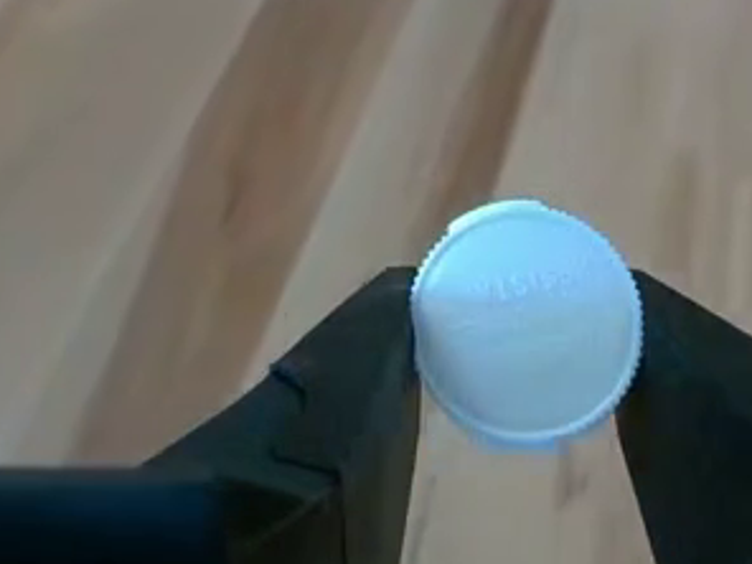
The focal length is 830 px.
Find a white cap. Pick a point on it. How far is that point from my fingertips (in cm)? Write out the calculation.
Where the fingertips would meet: at (528, 311), depth ≈ 11.0 cm
White cap: at (529, 323), depth ≈ 9.0 cm
Ahead = object depth - fingertip depth = 9.0 - 11.0 = -2.0 cm
Right of the fingertips ≈ -0.2 cm
Down from the fingertips ≈ -0.2 cm
Total distance = √(ahead² + right² + down²) = √((-2.0)² + (-0.2)² + (-0.2)²) = 2.0 cm
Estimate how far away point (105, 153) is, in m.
0.229
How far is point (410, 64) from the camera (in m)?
0.258
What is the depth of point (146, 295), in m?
0.210
